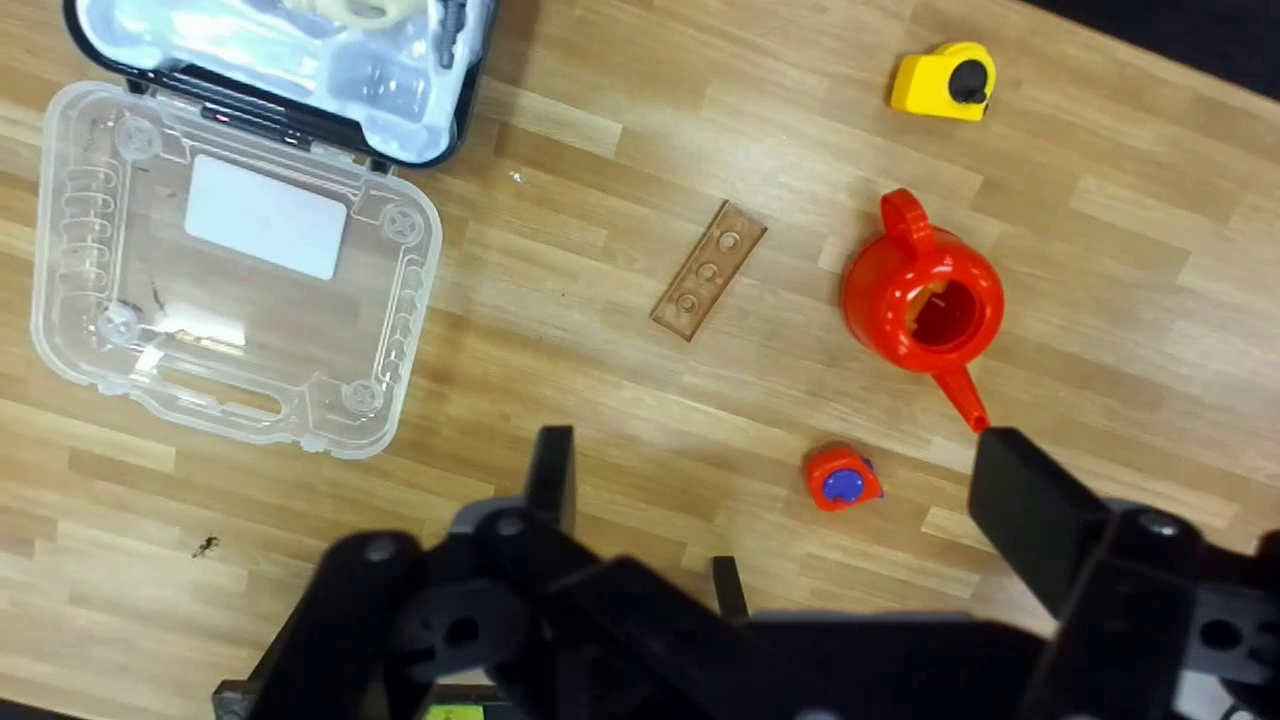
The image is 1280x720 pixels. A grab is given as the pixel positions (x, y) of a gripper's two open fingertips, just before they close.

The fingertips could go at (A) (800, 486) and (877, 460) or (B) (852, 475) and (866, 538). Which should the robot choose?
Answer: A

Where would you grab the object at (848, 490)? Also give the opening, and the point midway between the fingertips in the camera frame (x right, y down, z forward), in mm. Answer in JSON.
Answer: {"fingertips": [[797, 488], [873, 451]], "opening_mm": 76, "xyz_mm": [175, 96, 661]}

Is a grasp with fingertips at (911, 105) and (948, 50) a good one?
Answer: No

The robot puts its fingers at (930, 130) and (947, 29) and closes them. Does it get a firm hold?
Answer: Yes

